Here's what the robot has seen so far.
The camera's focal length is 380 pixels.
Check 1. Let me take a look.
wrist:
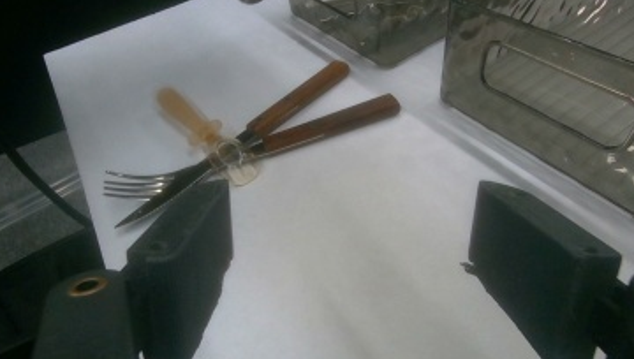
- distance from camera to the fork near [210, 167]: 25.6 centimetres
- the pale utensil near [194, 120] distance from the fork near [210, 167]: 5.1 centimetres
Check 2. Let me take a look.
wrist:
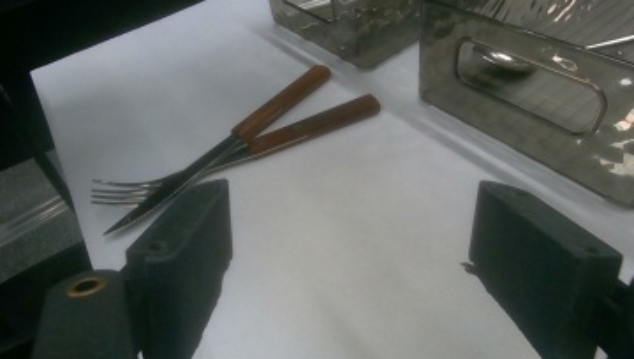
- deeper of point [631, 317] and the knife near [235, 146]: the knife near [235, 146]
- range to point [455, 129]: 25.7 centimetres
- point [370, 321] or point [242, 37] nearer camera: point [370, 321]
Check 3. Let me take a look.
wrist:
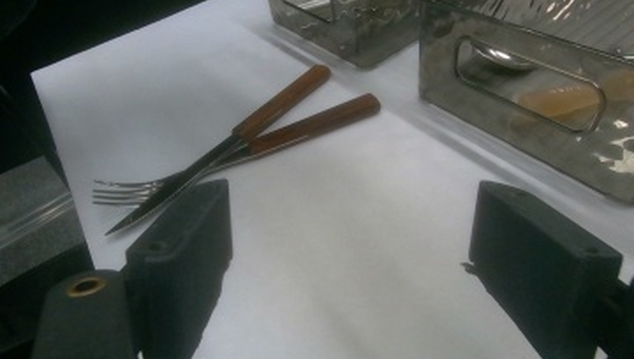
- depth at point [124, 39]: 43.1 centimetres
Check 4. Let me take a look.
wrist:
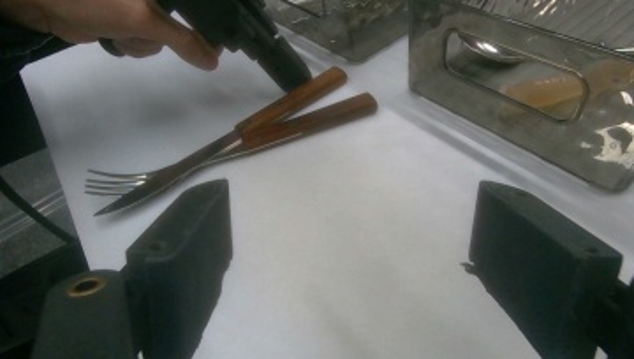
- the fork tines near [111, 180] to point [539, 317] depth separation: 19.6 centimetres
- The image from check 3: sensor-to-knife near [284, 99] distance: 29.6 centimetres
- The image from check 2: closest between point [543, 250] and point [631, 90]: point [543, 250]
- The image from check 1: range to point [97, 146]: 29.6 centimetres
